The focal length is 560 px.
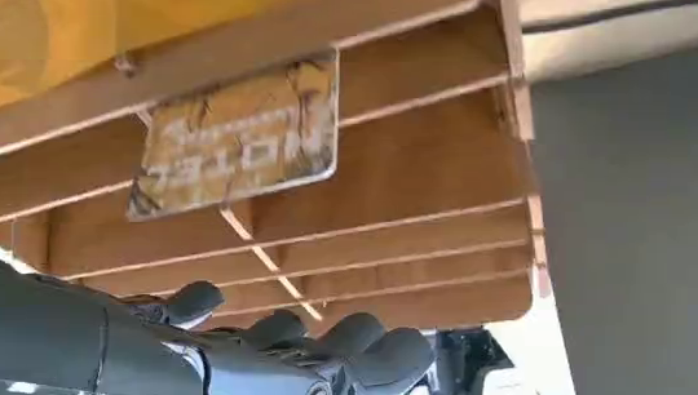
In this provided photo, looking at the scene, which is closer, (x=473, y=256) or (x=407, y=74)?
(x=407, y=74)

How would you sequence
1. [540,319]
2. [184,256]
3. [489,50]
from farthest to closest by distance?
[540,319] > [184,256] > [489,50]

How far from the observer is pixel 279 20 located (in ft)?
0.48

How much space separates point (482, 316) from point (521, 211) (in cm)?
6.3

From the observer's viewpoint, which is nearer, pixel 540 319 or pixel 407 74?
pixel 407 74

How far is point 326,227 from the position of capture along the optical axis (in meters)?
0.20

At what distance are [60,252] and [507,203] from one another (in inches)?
7.29

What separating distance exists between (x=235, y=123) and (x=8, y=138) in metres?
0.08

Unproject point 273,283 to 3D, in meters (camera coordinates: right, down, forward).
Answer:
(-0.034, 0.038, 0.245)

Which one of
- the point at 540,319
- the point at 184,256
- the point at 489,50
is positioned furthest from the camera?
the point at 540,319

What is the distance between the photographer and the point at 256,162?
12.7cm

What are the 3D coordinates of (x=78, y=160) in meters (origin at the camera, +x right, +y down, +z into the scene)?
(-0.097, -0.013, 0.190)

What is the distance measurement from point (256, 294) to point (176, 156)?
13.0 cm

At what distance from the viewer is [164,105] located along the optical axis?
0.497ft

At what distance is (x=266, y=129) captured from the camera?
0.434 ft

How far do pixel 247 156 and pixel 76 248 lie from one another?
0.14 m

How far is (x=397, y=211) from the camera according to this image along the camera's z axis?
20.0 centimetres

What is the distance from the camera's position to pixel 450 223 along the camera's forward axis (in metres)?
0.22

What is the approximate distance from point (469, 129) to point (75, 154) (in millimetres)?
141

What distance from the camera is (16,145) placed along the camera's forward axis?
16.4cm

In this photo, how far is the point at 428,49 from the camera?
0.16 metres

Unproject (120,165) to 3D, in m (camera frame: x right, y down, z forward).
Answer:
(-0.078, -0.011, 0.183)
